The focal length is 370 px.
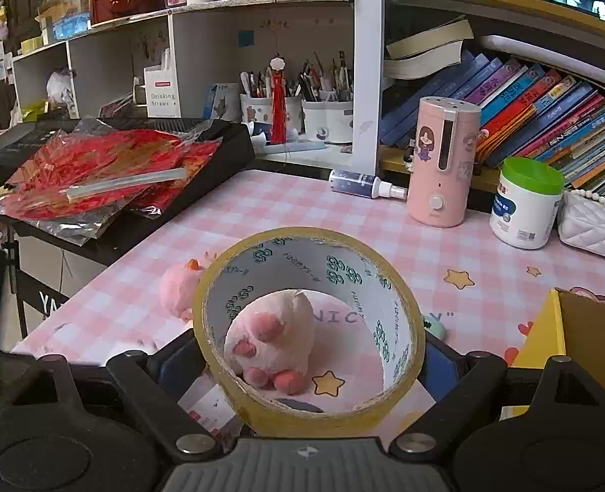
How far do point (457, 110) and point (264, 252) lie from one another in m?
0.373

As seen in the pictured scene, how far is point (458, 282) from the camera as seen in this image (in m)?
0.394

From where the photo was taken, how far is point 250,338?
0.845ft

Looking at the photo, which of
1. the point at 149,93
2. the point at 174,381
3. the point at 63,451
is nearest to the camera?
the point at 63,451

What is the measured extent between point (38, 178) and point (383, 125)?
633mm

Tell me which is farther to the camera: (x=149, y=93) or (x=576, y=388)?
(x=149, y=93)

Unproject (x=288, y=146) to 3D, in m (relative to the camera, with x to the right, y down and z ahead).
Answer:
(-0.027, -0.198, 0.736)

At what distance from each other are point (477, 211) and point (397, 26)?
1.087 ft

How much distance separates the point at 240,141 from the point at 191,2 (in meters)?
0.318

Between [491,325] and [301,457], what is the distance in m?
0.343

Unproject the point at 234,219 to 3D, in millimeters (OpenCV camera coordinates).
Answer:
(-94, -37, 515)

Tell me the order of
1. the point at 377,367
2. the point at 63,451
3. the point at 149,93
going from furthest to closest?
the point at 149,93
the point at 377,367
the point at 63,451

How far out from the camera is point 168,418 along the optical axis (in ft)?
0.207

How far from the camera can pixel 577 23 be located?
36.1 cm

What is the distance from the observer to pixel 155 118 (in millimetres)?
742

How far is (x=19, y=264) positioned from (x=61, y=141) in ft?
2.254

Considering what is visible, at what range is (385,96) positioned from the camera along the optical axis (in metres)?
0.601

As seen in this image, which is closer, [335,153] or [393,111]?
[393,111]

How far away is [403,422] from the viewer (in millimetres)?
256

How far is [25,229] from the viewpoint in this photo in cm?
47.7

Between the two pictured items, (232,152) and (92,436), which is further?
(232,152)

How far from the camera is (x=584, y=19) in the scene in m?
0.338

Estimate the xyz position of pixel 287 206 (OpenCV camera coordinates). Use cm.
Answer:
(-2.1, -5.8, 54.5)
